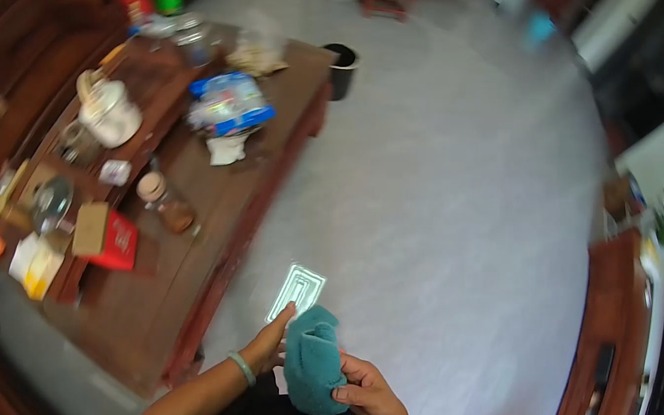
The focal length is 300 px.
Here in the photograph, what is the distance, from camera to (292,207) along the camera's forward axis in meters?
1.442

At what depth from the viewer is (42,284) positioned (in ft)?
1.589

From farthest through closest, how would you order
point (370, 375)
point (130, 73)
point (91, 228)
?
point (130, 73)
point (91, 228)
point (370, 375)

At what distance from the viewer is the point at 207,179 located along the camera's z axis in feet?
2.791

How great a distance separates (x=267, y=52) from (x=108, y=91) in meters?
0.543

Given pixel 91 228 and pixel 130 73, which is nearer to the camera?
pixel 91 228

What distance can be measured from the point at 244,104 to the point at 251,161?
0.613ft

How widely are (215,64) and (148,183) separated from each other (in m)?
0.525

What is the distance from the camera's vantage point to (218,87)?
83.4 cm

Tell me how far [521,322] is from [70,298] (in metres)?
1.953

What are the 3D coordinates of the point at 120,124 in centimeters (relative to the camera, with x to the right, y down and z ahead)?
(-54.9, -24.1, 64.0)

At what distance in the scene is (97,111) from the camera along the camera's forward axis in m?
0.570

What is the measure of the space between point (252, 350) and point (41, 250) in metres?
0.618

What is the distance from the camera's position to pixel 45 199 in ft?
1.680

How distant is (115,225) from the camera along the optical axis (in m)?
0.602

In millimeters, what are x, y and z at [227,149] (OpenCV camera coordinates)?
(-305, -177, 852)

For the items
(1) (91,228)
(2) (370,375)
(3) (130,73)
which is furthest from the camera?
(3) (130,73)

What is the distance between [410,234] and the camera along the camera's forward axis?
1.441 m

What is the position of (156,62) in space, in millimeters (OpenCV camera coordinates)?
(-577, -519, 825)

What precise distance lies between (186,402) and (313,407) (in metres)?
0.167

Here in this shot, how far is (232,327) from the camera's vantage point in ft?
4.032
